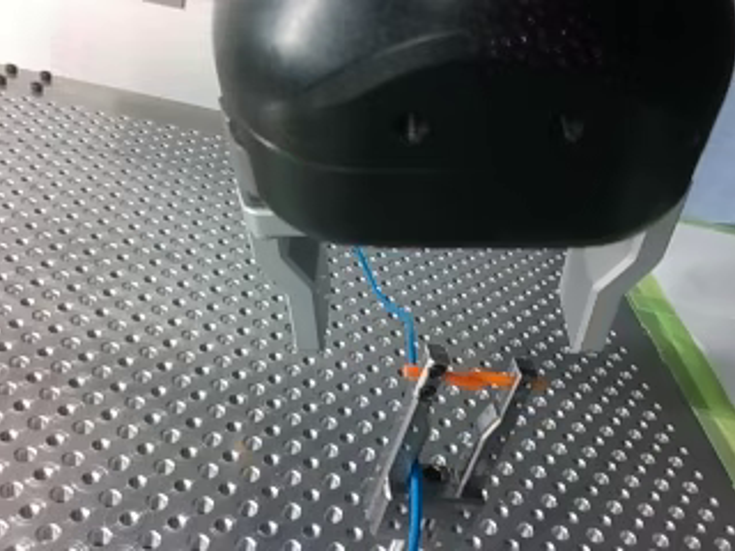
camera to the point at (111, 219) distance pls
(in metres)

0.498 m

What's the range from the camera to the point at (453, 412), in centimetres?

41.7 cm

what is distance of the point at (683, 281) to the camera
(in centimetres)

65.5 cm

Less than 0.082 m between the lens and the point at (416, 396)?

no

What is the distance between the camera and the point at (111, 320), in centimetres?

40.9 cm

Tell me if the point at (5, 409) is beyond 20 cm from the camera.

yes

